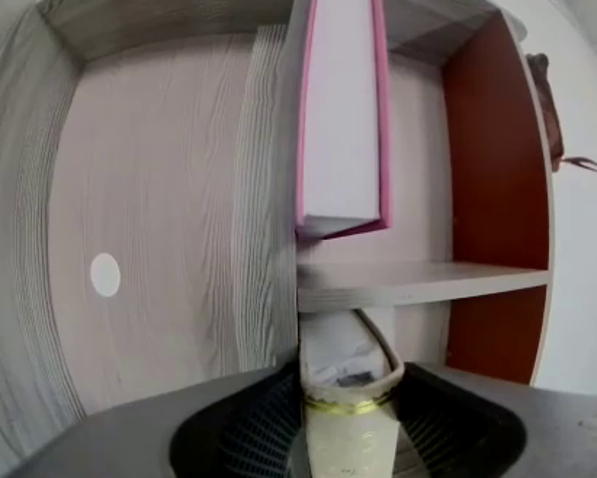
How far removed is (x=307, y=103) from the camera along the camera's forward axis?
0.074m

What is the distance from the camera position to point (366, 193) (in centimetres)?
7.4

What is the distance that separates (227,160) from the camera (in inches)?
9.39

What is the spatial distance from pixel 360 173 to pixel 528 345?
0.225 meters

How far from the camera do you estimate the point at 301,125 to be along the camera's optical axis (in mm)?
74

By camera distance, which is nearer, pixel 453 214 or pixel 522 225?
pixel 522 225

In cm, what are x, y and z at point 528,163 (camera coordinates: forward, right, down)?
(13.0, 20.5, -7.8)

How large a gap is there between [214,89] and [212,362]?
0.316 metres

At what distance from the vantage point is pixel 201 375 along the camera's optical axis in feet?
0.758

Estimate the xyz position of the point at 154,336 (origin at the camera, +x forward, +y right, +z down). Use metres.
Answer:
(0.233, -0.174, 0.108)

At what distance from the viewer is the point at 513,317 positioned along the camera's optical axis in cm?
14.0

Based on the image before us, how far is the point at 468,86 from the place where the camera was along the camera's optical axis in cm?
20.0

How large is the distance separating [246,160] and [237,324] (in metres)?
0.176

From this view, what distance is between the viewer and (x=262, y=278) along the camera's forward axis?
0.232m

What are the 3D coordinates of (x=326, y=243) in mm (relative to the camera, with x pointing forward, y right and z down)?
(242, 30, 5)

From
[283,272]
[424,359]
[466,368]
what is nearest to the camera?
[283,272]

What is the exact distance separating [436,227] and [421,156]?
0.314 ft

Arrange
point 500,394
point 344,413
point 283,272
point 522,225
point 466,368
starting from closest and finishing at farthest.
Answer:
point 500,394 < point 344,413 < point 283,272 < point 522,225 < point 466,368

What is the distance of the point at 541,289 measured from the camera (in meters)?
0.113

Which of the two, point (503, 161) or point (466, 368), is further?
point (466, 368)

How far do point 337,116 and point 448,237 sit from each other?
0.250 meters

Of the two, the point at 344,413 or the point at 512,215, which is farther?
the point at 512,215

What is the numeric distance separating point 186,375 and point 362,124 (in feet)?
0.992
